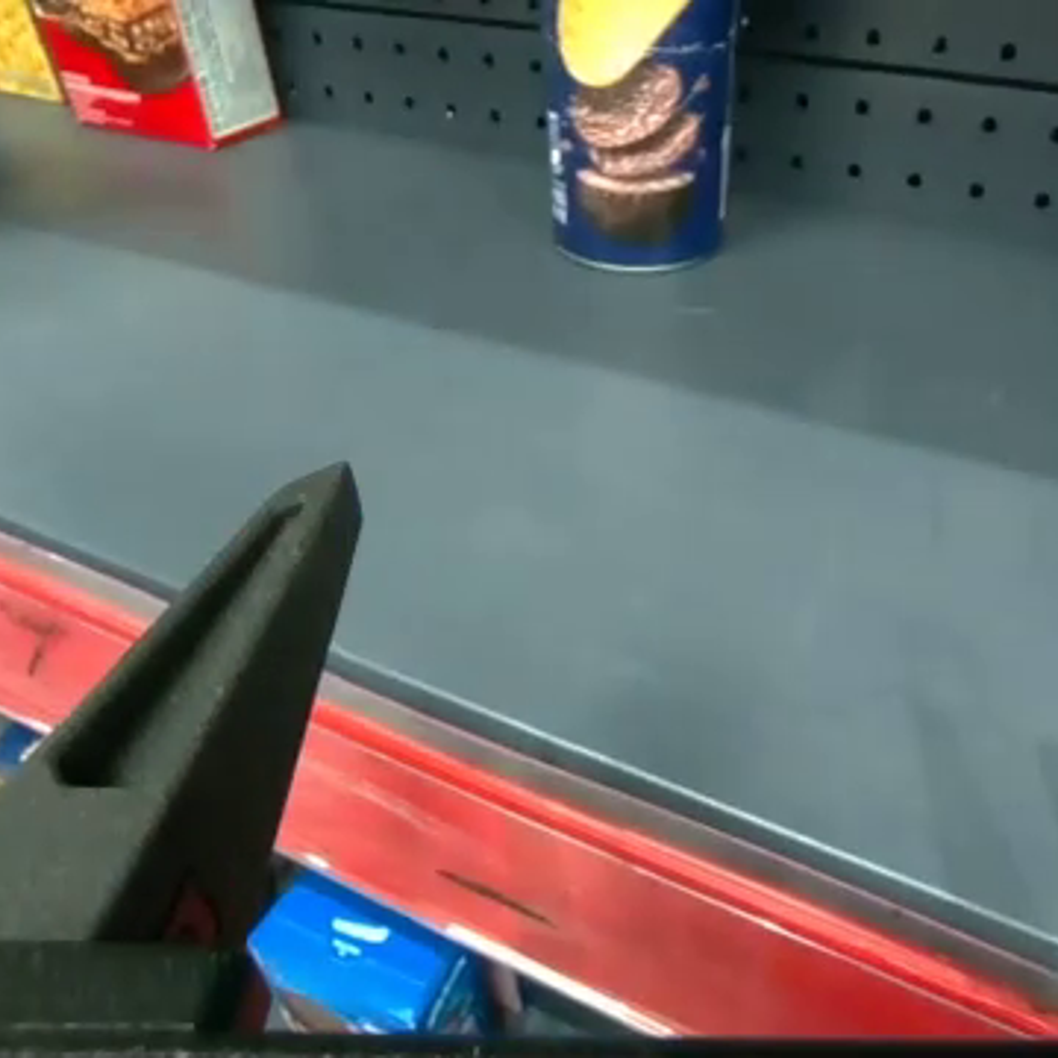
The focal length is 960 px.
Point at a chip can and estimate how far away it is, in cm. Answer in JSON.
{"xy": [645, 133], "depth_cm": 34.6}
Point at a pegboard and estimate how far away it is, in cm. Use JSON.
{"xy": [1053, 74], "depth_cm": 37.1}
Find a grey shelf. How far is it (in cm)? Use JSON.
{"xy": [906, 618], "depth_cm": 23.1}
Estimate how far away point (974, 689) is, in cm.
21.6
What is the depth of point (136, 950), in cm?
6.0
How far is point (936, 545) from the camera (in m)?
0.250
